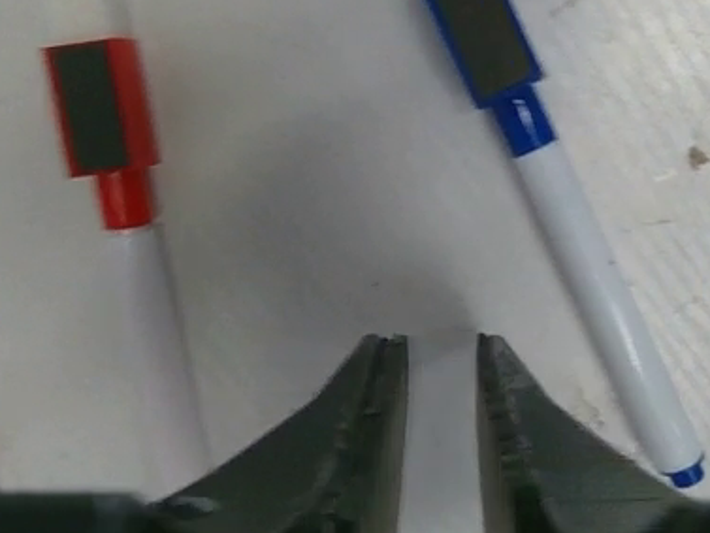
Prompt: I'd like the distance from the camera to pixel x=78, y=161. Measure in inches. Roughly is fine.
Response: Approx. 6 inches.

Prompt: I'd like the distance from the camera to pixel x=168, y=83. Measure in inches. Roughly is fine.
Response: Approx. 6 inches.

Prompt: I'd like the distance from the camera to pixel x=8, y=283. Measure in inches. Roughly is fine.
Response: Approx. 7 inches.

